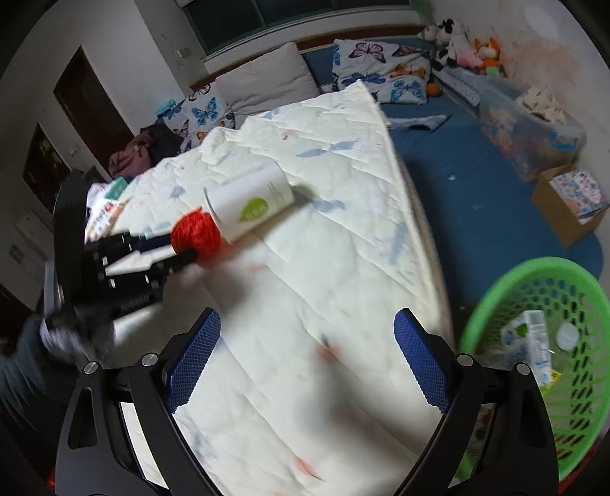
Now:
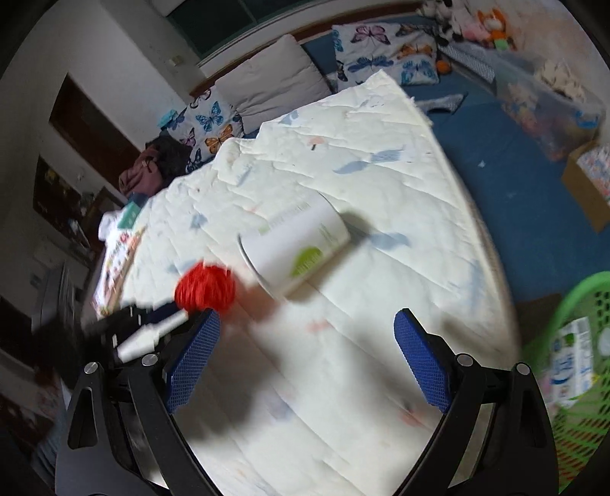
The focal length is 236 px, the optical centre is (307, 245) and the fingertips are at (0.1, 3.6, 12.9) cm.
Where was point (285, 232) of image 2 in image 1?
[240, 184]
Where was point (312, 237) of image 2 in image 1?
[261, 191]
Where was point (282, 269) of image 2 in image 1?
[234, 212]
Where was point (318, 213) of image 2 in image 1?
[269, 174]
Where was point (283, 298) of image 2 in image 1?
[232, 243]
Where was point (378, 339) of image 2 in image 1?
[305, 279]
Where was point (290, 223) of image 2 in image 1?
[246, 178]
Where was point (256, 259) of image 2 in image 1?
[216, 203]
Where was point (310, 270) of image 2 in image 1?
[257, 222]
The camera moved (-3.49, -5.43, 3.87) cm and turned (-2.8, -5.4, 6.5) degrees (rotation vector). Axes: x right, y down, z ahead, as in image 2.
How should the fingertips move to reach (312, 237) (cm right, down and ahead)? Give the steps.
Same point in image 1: (261, 191)
Lens distortion: small
Corrected for the turn = (261, 191) rotated by (2.8, 5.4, -6.5) degrees = (277, 184)
Disparity in y = 184 − 237 = -53 px
Pixels from centre = 184 − 245 = -61 px
Depth = (focal length × move down − pixels from centre × move ahead) / disparity = (236 × (-5.43) − (-61) × 3.87) / (-53) = (-1281.48 − (-236.07)) / (-53) = -1045.41 / (-53) = 19.7 cm
Right of the camera = (x − centre x) × depth / focal length = (312 − 307) × 19.7 / 236 = 0.4 cm
Down from the camera = (y − centre y) × depth / focal length = (237 − 245) × 19.7 / 236 = -0.7 cm
Offset = (right, down, depth) − fingertips = (0.4, -0.7, 19.7) − (0.1, 3.6, 12.9) = (0.3, -4.3, 6.8) cm
If I closed now, would that point be between the fingertips? no
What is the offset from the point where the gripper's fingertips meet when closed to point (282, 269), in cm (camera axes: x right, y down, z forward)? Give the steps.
Same point in image 1: (234, 212)
Lens distortion: small
Corrected for the turn = (234, 212) rotated by (2.8, 5.4, -6.5) degrees = (253, 208)
Disparity in y = 208 − 269 = -61 px
Pixels from centre = 208 − 245 = -37 px
Depth = (focal length × move down − pixels from centre × move ahead) / disparity = (236 × (-5.43) − (-37) × 3.87) / (-61) = (-1281.48 − (-143.19)) / (-61) = -1138.29 / (-61) = 18.7 cm
Right of the camera = (x − centre x) × depth / focal length = (282 − 307) × 18.7 / 236 = -2.0 cm
Down from the camera = (y − centre y) × depth / focal length = (269 − 245) × 18.7 / 236 = 1.9 cm
Offset = (right, down, depth) − fingertips = (-2.0, 1.9, 18.7) − (0.1, 3.6, 12.9) = (-2.1, -1.7, 5.8) cm
If I closed now, would that point be between the fingertips? no
